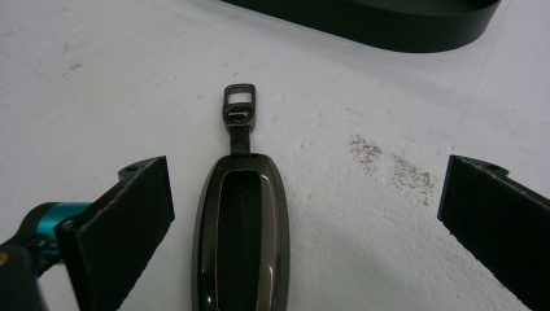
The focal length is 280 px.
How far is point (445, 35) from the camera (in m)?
0.205
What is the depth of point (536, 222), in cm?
6.3
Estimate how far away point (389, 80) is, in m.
0.197
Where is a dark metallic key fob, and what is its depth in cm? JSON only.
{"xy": [241, 246], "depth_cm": 11.9}
